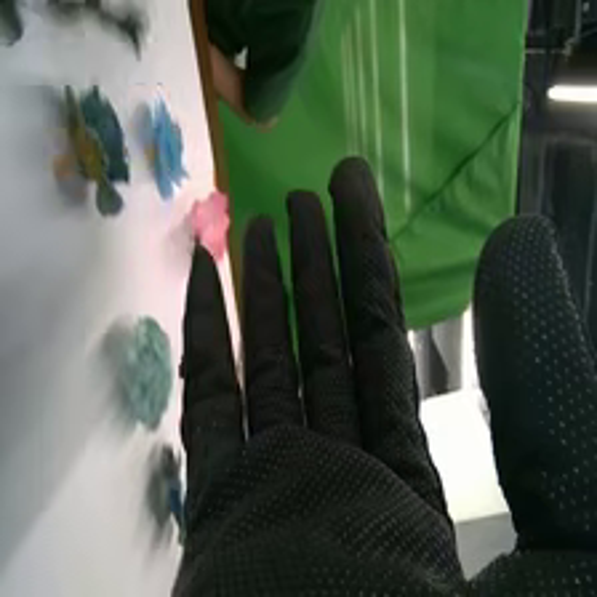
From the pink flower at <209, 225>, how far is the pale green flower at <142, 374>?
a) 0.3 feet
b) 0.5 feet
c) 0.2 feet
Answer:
b
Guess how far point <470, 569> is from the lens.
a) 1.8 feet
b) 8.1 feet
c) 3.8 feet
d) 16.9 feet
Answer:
b
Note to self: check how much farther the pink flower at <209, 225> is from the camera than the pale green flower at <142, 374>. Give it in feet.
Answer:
0.4 feet
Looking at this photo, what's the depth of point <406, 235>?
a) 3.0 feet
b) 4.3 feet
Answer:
b
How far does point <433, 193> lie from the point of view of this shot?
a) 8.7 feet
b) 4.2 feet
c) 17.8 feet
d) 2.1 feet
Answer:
b
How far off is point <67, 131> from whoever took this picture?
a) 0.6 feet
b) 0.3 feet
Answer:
a
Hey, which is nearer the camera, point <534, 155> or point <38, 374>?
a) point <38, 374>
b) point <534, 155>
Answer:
a
